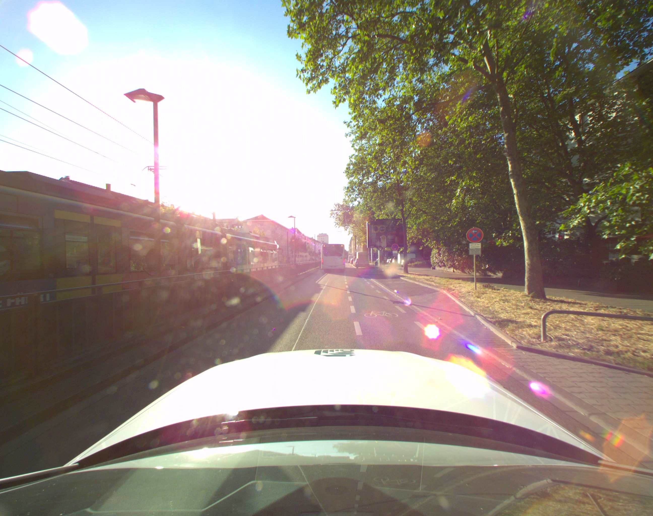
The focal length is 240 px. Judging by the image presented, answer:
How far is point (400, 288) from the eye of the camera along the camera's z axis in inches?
460

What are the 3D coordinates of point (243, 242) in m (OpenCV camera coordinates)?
(-5.45, -0.86, 15.17)

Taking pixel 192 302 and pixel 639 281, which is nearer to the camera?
pixel 192 302

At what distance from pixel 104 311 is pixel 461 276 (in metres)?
20.1

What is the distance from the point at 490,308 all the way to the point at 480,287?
15.4ft

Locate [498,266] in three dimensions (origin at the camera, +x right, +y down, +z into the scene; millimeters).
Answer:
(11527, 666, 16787)

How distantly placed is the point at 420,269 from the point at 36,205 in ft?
94.0

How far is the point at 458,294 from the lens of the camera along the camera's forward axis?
29.5 feet

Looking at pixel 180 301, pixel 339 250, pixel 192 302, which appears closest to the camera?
pixel 180 301

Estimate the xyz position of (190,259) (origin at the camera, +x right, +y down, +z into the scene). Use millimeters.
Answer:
(-5607, 120, 9743)

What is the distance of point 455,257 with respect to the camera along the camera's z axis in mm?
21974

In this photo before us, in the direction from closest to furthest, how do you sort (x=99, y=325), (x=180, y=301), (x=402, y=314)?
(x=99, y=325), (x=180, y=301), (x=402, y=314)

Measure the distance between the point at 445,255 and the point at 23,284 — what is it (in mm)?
25811

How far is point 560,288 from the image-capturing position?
11.2m

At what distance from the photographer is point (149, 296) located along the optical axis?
4365mm

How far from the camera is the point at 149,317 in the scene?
434cm

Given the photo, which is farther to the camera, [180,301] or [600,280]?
[600,280]

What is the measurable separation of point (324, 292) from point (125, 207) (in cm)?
759

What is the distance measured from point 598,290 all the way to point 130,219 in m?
17.8

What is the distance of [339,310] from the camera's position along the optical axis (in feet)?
23.8

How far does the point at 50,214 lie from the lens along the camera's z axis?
5109 mm

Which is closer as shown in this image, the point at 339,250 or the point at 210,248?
the point at 210,248

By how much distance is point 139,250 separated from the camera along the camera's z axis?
23.9 ft
